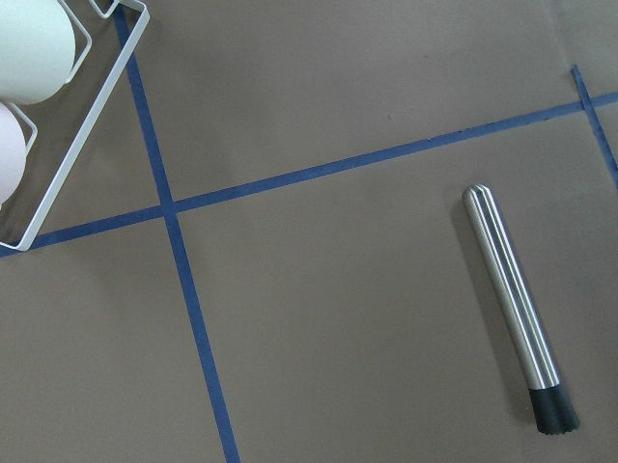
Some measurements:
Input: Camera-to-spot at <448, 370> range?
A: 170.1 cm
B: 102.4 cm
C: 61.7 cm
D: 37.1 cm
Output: D
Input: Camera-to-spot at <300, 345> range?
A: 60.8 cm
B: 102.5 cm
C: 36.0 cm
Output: C
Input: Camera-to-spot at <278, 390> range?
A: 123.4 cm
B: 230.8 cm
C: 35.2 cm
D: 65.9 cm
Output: C
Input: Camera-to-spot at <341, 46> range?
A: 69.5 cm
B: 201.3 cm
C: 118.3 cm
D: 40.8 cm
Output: D
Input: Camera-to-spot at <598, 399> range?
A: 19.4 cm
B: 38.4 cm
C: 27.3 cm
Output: B
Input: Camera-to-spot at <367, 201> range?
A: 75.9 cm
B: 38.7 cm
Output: B
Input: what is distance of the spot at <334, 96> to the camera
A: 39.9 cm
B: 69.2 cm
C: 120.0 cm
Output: A
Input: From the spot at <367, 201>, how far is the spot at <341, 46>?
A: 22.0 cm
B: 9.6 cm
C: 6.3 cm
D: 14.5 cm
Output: D
